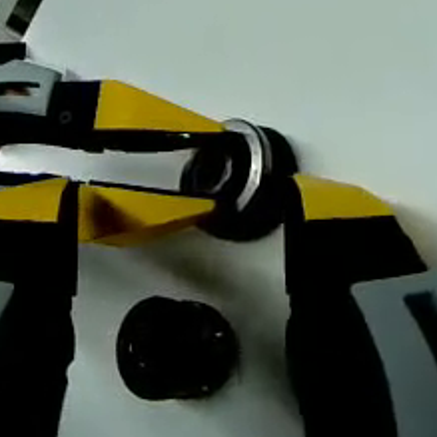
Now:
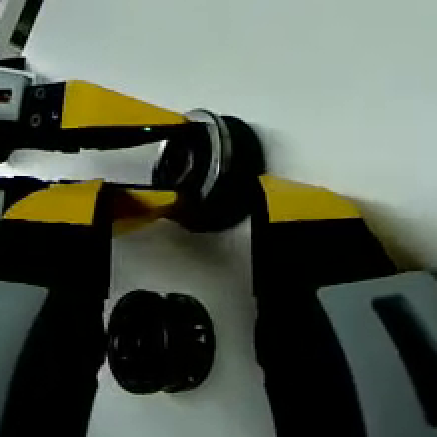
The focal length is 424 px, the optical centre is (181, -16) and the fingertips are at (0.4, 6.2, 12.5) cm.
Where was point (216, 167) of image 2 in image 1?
[256, 178]
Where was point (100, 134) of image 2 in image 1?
[134, 137]
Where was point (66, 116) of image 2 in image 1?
[101, 117]
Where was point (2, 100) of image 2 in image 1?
[25, 93]
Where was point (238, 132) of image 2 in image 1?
[275, 144]
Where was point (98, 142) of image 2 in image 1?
[127, 145]
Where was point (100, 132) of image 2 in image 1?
[135, 135]
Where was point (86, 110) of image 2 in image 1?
[122, 112]
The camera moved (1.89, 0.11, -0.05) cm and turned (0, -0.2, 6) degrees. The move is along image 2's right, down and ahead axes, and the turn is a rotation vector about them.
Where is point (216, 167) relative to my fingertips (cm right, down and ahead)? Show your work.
Match in image 1: (256, 178)
Lens distortion: too large to triangulate
Depth ≈ 12.1 cm
Right of the camera ≈ 1.1 cm
Down from the camera ≈ 5.6 cm
From the fingertips = (right, down, depth) − fingertips = (1.1, 5.6, 12.1) − (0.4, 6.2, 12.5) = (0.7, -0.6, -0.4) cm
Between the fingers? yes
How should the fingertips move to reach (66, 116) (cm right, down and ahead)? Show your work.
Match in image 1: (101, 117)
Lens distortion: significant, but it mostly cancels in the depth
Corrected for the turn = (101, 117) rotated by (0, 0.2, -6) degrees = (117, 124)
Shift in x = 117 − 66 = 51 px
Pixels from centre = 117 − 181 = -64 px
Depth = (focal length × move right − pixels from centre × move ahead) / shift = (424 × 1.89 − (-64) × (-0.05)) / 51 = (801.36 − 3.2) / 51 = 798.16 / 51 = 15.7 cm
Right of the camera ≈ -4.5 cm
Down from the camera ≈ 5.2 cm
From the fingertips = (right, down, depth) − fingertips = (-4.5, 5.2, 15.7) − (0.4, 6.2, 12.5) = (-4.9, -1.0, 3.2) cm
Between the fingers? no
